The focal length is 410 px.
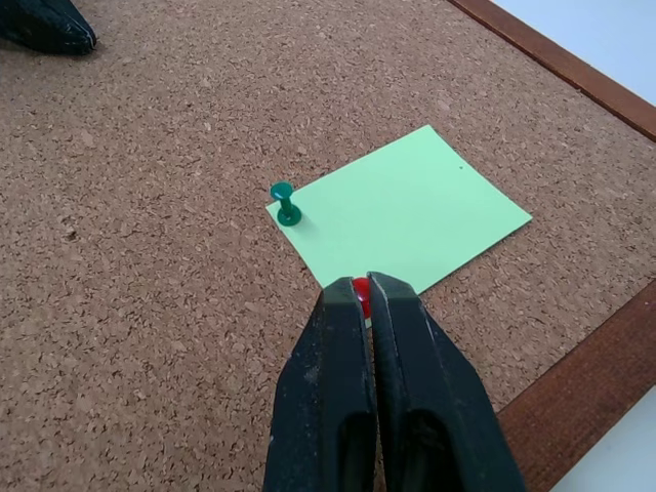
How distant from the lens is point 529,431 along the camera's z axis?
9.7cm

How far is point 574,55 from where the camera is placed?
0.189m

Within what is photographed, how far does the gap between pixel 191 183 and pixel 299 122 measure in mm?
48

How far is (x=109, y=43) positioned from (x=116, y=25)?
0.046 feet

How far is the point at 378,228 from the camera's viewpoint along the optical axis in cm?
12.7

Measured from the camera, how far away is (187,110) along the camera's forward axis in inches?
5.89

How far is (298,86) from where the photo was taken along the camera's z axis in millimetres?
162

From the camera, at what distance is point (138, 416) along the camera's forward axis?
93 mm

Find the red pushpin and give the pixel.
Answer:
(361,295)

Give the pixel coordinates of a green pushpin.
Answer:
[285,203]

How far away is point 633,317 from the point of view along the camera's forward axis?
0.115 meters

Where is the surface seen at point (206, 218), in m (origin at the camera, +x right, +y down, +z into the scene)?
(-0.036, -0.009, 0.124)

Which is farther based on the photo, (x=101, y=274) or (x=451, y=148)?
(x=451, y=148)

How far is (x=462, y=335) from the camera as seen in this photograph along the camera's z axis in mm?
111

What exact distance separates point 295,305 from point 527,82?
14.9 cm

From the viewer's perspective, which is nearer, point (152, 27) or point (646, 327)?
point (646, 327)

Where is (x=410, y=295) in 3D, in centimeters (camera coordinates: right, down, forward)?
(1.9, 1.0, 8.6)

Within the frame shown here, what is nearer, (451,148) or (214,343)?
(214,343)

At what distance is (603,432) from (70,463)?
0.407 feet
